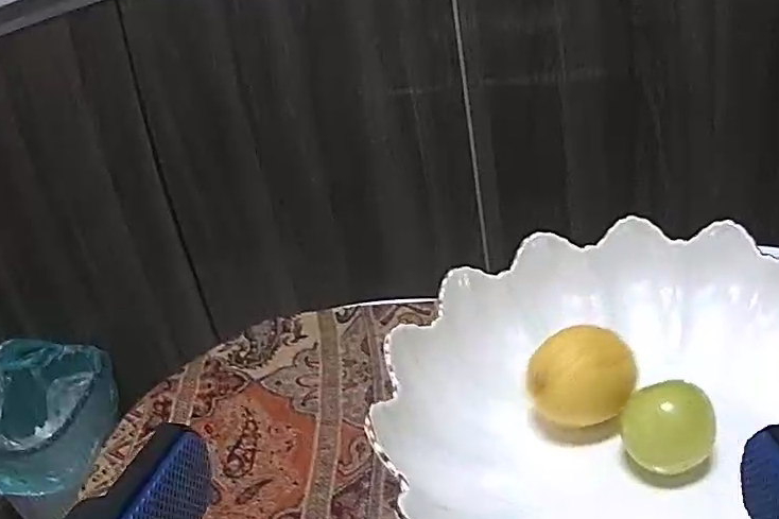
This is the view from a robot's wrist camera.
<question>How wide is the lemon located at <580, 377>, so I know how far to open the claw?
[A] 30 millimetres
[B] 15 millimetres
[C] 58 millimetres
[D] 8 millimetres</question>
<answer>C</answer>
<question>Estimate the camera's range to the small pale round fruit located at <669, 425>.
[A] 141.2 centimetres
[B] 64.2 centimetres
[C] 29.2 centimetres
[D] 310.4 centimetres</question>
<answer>C</answer>
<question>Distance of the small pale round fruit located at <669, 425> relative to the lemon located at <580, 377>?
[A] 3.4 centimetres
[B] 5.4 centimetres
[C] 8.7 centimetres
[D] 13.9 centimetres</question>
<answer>B</answer>
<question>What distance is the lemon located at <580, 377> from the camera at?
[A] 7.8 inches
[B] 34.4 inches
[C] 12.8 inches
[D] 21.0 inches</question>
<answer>C</answer>
